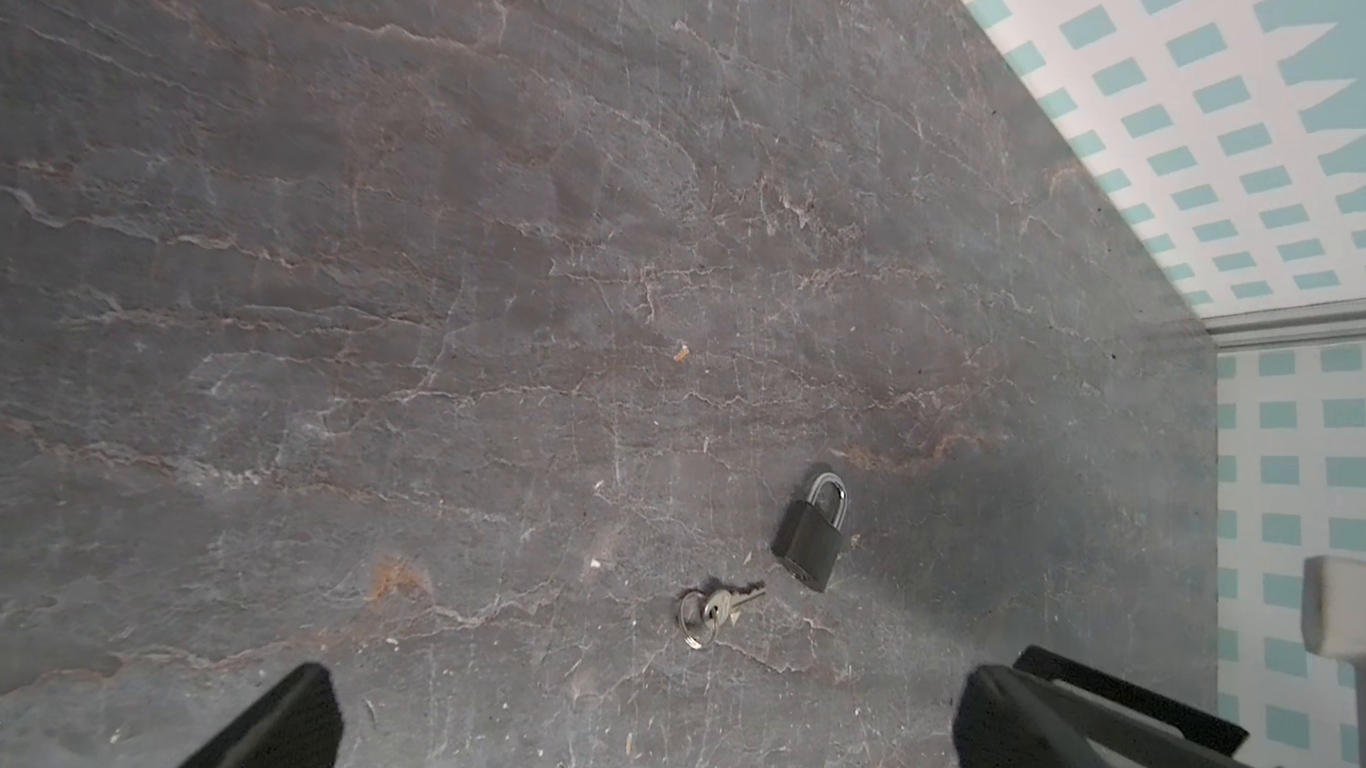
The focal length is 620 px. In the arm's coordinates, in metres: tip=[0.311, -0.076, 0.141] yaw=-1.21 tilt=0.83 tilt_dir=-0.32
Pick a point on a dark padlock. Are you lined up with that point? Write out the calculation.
Dark padlock: at (808, 544)
Where the gripper would land if lowered straight down: (403, 572)
Error right in the picture ≈ 0.185 m
Error up in the picture ≈ -0.007 m (measured parallel to the ground, though from here the point appears above the landing spot)
Picture right, in the arm's axes = (cos(yaw), sin(yaw)) = (cos(-1.21), sin(-1.21)) = (0.353, -0.936)
Picture up, in the arm's axes = (-sin(yaw), cos(yaw)) = (0.936, 0.353)
Move = error right × picture right + error up × picture up = 0.185 × (0.353, -0.936) + (-0.007) × (0.936, 0.353) = (0.059, -0.176) m
Target = tip + move = (0.311, -0.076) + (0.059, -0.176) = (0.370, -0.252) m
Distance to move = √(0.059² + (-0.176)²) = 0.186 m
Lined up (within 0.02 m)? 0.186 ≥ 0.02, so no
